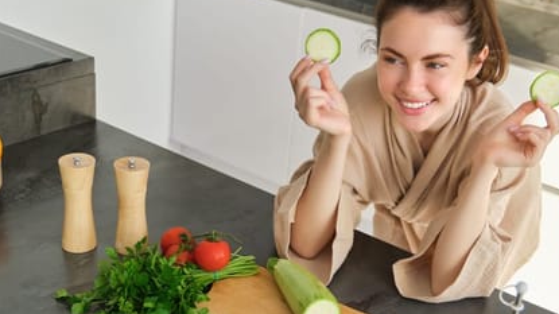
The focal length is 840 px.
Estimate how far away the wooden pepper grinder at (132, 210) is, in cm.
120.4
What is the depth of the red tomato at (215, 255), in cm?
116.1
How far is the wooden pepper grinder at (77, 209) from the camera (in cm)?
120.9
